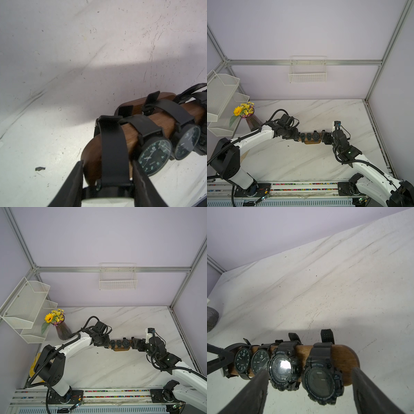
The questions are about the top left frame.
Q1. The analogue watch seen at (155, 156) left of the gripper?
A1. nope

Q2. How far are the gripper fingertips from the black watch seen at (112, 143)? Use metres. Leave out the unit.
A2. 0.031

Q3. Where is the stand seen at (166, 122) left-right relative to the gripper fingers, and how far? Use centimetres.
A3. right by 5.4

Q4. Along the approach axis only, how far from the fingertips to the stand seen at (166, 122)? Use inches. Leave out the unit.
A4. 1.0

